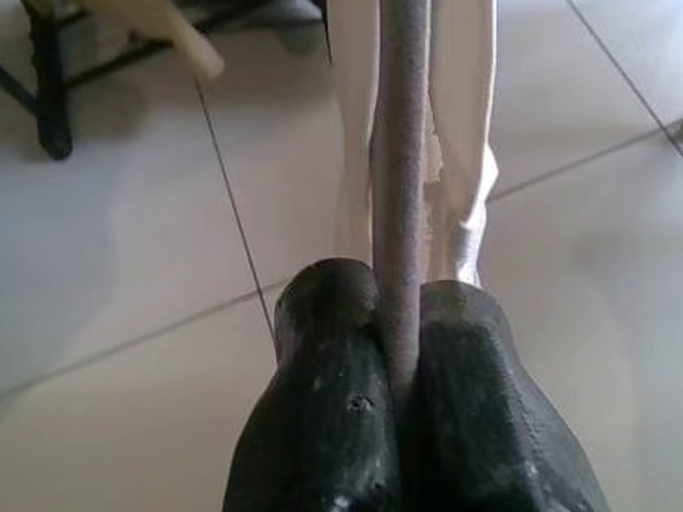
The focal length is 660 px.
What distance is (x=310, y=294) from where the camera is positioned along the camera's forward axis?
0.08 meters

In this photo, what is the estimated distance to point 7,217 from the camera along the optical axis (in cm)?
94.7

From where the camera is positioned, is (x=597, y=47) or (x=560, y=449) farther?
(x=597, y=47)

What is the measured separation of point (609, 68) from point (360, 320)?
0.92 meters

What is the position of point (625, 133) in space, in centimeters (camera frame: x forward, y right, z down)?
(84.0, 36.9, -16.0)

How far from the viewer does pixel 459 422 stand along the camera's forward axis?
0.06m

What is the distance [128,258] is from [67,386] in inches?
7.26

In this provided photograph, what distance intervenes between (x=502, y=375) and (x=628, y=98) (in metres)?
0.89

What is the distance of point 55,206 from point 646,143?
32.40 inches

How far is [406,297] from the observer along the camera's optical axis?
0.07m

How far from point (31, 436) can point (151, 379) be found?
0.17m

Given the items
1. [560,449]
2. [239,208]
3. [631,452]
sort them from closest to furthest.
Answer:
[560,449] < [631,452] < [239,208]

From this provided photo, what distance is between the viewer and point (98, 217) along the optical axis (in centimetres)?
91.7

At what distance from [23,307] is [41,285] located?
37 millimetres

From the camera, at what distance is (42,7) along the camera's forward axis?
1032 millimetres

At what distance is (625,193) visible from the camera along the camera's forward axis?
81.6 cm

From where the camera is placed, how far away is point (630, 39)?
2.905 feet

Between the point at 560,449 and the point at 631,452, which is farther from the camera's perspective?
the point at 631,452

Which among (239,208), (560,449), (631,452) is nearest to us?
(560,449)

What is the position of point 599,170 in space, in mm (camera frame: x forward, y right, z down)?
(831, 331, -110)

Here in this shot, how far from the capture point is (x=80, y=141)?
3.216 ft

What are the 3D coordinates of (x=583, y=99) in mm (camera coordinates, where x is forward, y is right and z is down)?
(867, 325, -211)

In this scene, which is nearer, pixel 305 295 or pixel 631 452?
pixel 305 295
